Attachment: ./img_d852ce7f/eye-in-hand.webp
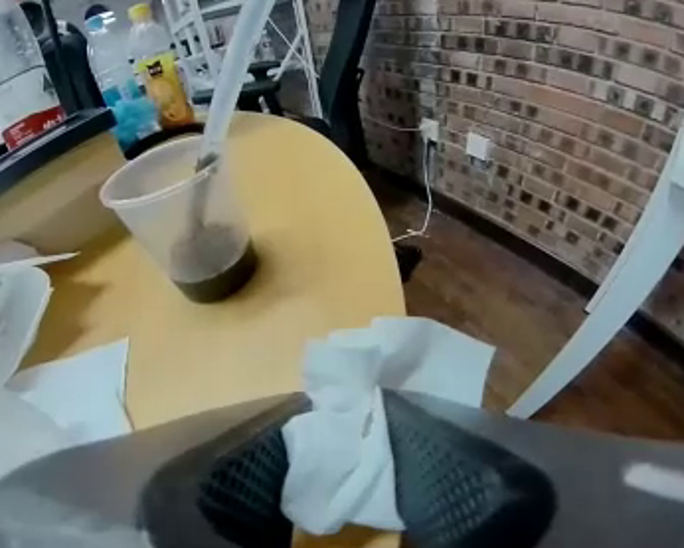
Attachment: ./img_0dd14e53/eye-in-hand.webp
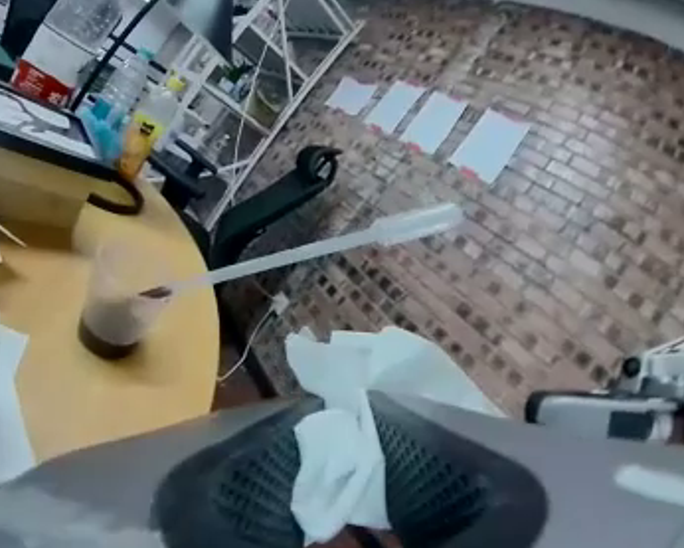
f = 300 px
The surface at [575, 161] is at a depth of 87.2 centimeters.
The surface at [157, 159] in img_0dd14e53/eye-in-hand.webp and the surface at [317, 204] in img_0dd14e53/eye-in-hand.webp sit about 85.4 centimeters from each other.
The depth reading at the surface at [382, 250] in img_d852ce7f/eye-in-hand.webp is 17.9 centimeters.
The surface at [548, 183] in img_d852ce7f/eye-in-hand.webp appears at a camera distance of 86.4 centimeters.
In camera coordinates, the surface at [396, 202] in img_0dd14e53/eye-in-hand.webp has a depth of 124.5 centimeters.
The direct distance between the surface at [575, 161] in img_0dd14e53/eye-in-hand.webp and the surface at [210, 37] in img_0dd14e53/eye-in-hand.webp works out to 117.4 centimeters.
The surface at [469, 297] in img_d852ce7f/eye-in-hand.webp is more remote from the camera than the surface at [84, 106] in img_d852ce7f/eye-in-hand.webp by 70.5 centimeters.
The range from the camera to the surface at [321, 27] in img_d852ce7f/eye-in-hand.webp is 130.7 centimeters.
